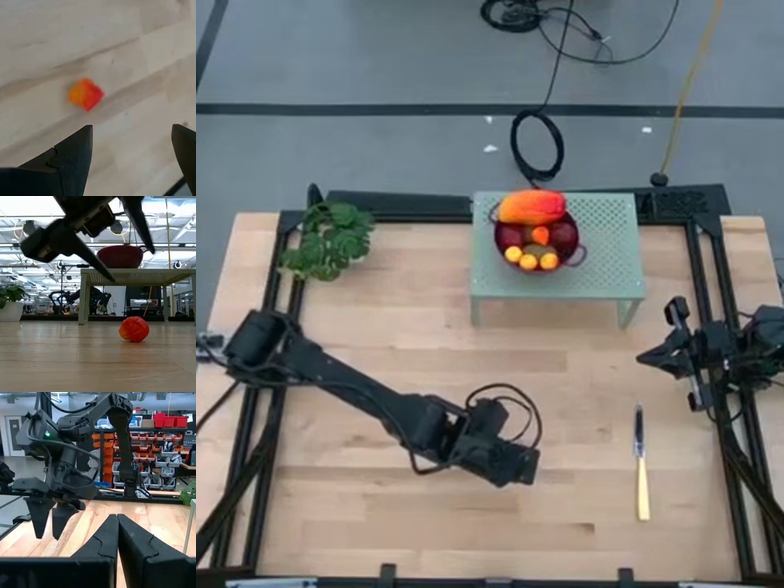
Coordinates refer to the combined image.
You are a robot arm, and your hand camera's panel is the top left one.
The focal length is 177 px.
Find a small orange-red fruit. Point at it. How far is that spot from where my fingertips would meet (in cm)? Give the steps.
Where the fingertips would meet: at (131, 130), depth: about 11.0 cm
Small orange-red fruit: at (85, 94), depth: about 15.1 cm
Forward = object depth - fingertip depth = 15.1 - 11.0 = 4.1 cm
Right of the fingertips: about -3.6 cm
Down from the fingertips: about -2.4 cm
Total distance = sqrt(forward^2 + right^2 + down^2) = sqrt(4.1^2 + (-3.6)^2 + (-2.4)^2) = 6.0 cm
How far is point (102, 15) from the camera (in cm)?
17.2
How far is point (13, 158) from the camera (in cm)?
15.0
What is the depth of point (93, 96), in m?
0.154
